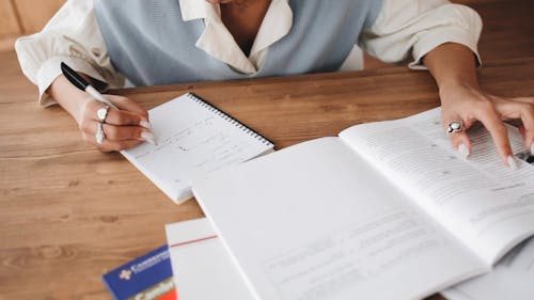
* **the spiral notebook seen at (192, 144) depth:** 89.6 cm.
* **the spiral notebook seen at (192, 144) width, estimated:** 16.3 cm.
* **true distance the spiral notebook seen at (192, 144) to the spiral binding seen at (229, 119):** 7.5 cm.
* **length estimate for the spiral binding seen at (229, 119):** 13.1 cm.
